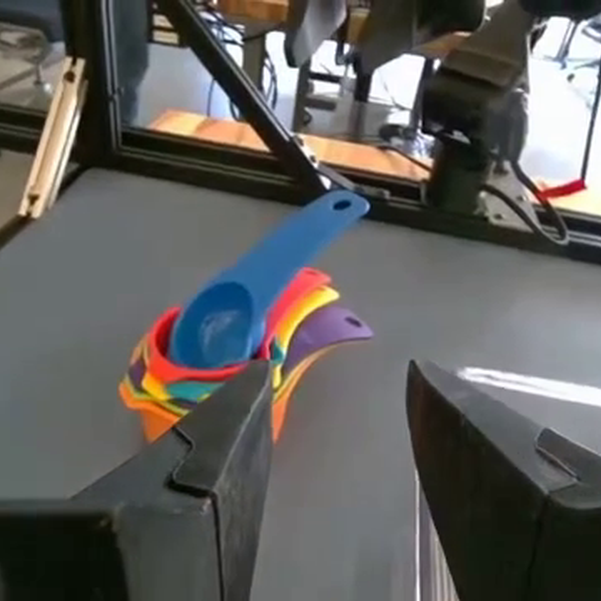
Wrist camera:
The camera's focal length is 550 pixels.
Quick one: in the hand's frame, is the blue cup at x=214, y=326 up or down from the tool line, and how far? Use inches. 2.0in down
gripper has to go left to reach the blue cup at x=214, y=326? Yes
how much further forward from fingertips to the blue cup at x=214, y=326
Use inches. Roughly 6.0in
